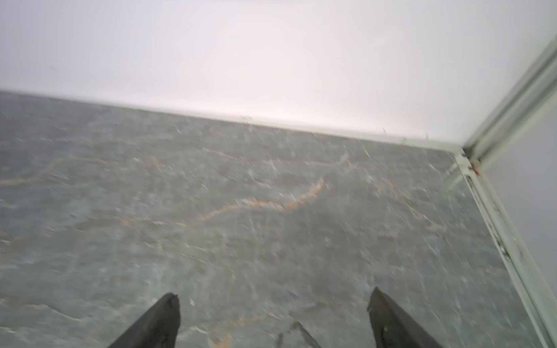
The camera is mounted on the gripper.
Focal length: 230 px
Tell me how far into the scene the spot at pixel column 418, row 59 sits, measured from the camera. 33.2cm.
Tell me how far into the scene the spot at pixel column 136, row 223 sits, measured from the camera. 27.8cm.
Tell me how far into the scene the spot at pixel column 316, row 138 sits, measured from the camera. 39.0cm.
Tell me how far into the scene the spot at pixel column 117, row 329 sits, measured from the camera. 21.0cm.
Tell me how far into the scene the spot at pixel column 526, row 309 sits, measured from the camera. 24.0cm.
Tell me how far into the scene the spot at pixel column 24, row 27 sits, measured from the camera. 37.2cm.
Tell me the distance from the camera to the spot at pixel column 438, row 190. 33.2cm.
